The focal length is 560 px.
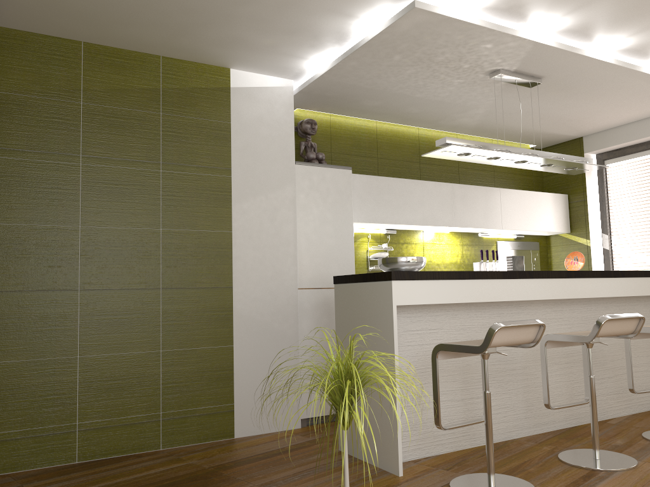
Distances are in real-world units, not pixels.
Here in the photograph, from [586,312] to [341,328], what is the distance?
6.57 ft

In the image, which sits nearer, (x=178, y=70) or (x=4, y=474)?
(x=4, y=474)

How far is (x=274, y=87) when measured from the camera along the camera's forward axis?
447 cm

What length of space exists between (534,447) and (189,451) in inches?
88.2

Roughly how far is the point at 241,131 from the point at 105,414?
2212 mm

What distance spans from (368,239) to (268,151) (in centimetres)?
145

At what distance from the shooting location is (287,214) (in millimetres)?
4423

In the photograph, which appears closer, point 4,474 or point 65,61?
point 4,474

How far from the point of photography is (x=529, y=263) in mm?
6364

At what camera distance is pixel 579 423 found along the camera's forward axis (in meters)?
4.16

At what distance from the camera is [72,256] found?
363 centimetres

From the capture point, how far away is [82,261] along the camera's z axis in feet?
12.0

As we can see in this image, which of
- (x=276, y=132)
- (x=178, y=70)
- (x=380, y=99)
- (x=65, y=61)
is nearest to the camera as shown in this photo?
(x=65, y=61)

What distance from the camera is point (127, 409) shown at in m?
3.71

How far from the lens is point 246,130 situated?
4.32 meters

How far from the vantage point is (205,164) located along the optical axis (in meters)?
4.13

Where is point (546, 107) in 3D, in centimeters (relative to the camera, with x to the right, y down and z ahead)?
(203, -125, 515)

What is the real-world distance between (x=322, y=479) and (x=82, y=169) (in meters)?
2.46

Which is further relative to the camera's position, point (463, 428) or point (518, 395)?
point (518, 395)

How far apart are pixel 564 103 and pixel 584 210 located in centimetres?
158

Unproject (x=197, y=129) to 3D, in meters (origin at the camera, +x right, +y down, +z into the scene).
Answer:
(-0.93, -0.84, 4.12)

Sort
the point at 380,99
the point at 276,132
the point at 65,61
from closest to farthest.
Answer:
the point at 65,61, the point at 276,132, the point at 380,99

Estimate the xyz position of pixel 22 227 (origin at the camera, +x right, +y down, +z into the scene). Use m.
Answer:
(-1.88, -0.10, 3.51)
